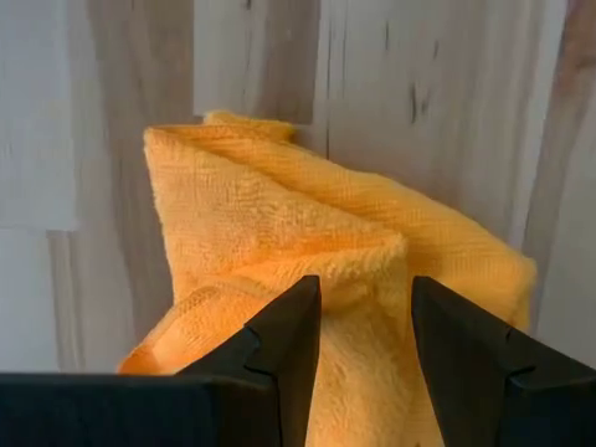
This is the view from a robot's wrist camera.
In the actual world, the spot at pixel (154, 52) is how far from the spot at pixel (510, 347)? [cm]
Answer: 14.6 cm
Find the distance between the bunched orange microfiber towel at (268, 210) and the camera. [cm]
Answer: 12.8 cm
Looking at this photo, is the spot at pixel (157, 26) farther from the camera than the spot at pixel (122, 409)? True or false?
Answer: True
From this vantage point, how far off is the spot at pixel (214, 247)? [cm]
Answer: 13.8 cm
